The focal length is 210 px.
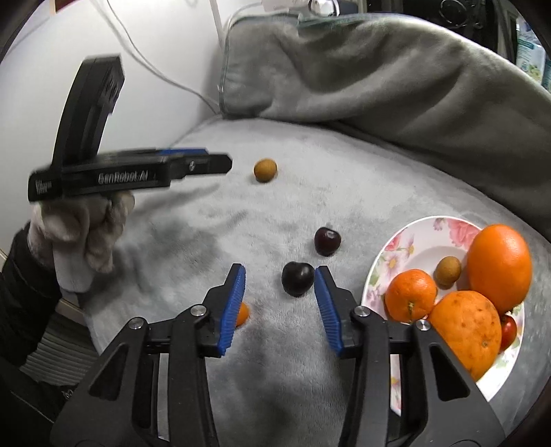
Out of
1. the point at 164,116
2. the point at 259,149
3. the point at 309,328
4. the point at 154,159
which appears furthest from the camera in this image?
the point at 164,116

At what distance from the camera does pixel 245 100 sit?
1.133 ft

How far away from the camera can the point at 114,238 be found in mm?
152

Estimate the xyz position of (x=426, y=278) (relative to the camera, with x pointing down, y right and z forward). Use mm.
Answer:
(39, 96, 107)

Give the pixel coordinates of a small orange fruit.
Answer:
(242,314)

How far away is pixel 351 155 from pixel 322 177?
2.52 inches

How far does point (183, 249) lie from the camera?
0.205 meters

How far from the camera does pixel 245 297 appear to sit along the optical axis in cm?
16.5

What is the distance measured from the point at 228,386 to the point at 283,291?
0.091 meters

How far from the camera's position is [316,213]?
21.5 cm

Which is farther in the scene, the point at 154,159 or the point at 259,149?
the point at 259,149

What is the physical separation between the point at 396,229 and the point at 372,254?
0.135 ft

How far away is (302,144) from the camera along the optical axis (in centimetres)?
29.4

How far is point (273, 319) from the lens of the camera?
0.151 meters

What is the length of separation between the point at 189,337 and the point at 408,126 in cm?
31.2

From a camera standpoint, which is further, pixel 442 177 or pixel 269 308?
pixel 442 177

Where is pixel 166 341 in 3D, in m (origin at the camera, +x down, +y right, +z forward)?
(0.047, -0.042, 0.063)

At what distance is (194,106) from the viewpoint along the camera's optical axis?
0.372 meters
